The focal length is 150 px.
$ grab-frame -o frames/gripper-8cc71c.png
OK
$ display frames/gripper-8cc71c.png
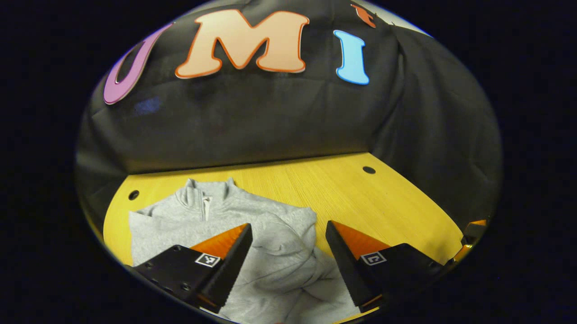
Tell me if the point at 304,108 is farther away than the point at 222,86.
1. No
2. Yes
2
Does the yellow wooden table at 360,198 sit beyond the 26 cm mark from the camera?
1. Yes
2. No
1
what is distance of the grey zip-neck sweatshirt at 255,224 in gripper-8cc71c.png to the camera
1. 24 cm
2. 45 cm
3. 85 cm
1
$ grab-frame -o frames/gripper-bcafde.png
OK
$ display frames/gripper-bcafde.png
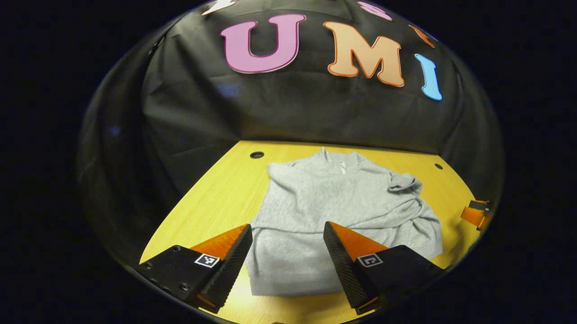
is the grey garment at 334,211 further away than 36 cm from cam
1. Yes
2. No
2
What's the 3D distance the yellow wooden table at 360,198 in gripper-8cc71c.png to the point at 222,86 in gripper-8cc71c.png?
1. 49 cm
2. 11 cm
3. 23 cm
1
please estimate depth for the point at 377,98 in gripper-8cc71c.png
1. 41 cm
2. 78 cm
1
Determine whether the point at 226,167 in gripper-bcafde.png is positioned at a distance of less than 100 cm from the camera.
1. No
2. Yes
2
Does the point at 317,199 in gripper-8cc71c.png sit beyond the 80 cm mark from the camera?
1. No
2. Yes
1
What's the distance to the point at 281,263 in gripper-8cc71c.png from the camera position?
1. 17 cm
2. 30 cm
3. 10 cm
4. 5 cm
1
